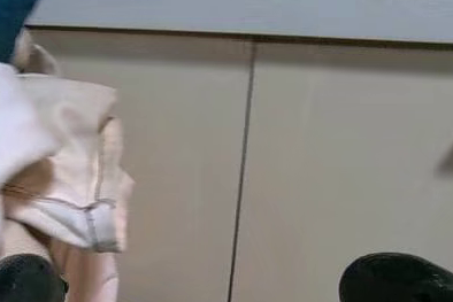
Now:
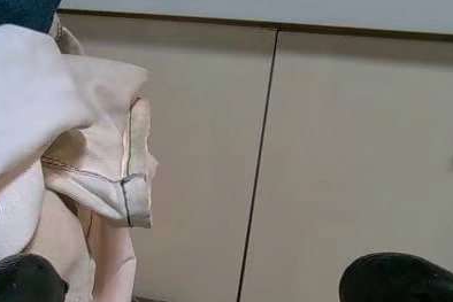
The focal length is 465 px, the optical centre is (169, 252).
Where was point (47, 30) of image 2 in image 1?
[8, 57]
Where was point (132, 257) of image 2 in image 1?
[114, 276]
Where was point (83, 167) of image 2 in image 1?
[49, 194]
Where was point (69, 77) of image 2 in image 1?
[30, 107]
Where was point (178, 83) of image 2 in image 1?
[159, 96]
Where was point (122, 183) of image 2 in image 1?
[88, 210]
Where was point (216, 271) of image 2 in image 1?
[205, 283]
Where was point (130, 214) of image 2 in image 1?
[97, 241]
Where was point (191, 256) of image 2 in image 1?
[179, 269]
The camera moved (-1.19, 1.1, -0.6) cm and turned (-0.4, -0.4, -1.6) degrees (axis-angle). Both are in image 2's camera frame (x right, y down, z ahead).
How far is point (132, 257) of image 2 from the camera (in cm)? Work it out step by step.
In image 1: (114, 276)
Lens distortion: small
Corrected for the turn = (114, 276) rotated by (0.4, 0.4, 1.6) degrees = (117, 271)
Parallax in x = 117 - 132 = -15 px
Pixels from centre = 117 - 169 = -52 px
Depth = (focal length · move right - pixels from centre · move ahead) / parallax = (465 · (-1.19) - (-52) · (-0.6)) / (-15) = (-553.35 - 31.2) / (-15) = -584.55 / (-15) = 39.0 cm
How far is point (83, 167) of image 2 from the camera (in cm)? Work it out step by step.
In image 1: (49, 194)
Lens distortion: small
Corrected for the turn = (49, 194) rotated by (0.4, 0.4, 1.6) degrees = (54, 188)
Parallax in x = 54 - 83 = -29 px
Pixels from centre = 54 - 169 = -115 px
Depth = (focal length · move right - pixels from centre · move ahead) / parallax = (465 · (-1.19) - (-115) · (-0.6)) / (-29) = (-553.35 - 69) / (-29) = -622.35 / (-29) = 21.5 cm
